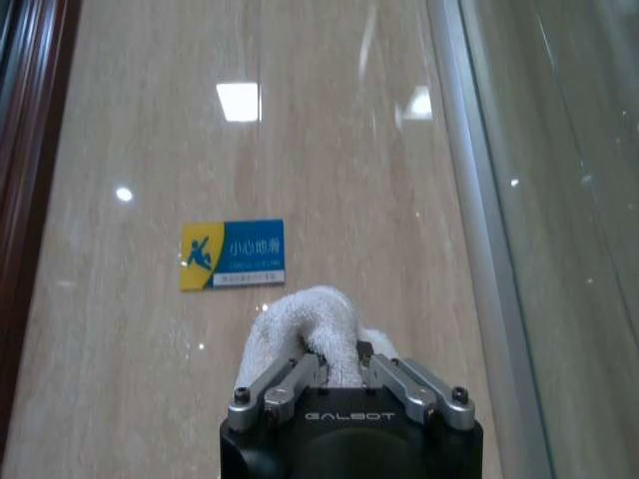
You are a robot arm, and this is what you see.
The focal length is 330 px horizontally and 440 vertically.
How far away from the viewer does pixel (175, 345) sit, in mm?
361 mm
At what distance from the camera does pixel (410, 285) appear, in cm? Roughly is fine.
39 cm
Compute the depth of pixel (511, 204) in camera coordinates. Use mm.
394 mm
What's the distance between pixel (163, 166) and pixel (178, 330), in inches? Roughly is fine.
6 in
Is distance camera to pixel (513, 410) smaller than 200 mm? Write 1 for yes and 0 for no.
0
